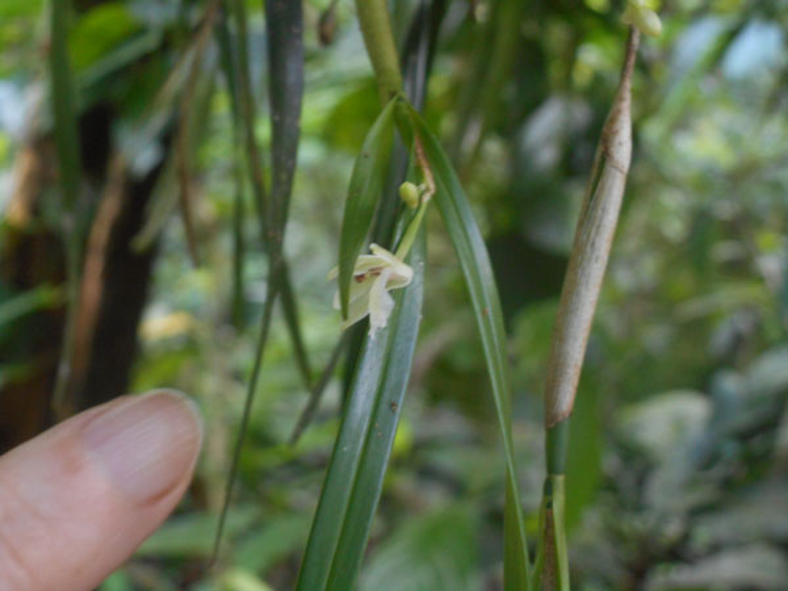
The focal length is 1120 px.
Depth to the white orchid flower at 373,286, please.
About 0.152 m.
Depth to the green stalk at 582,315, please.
About 0.150 m.
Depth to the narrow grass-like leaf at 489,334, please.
About 0.153 m.
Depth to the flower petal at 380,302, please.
About 0.151 m.
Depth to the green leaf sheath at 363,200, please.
About 0.155 m.
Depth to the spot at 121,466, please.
About 0.184 m.
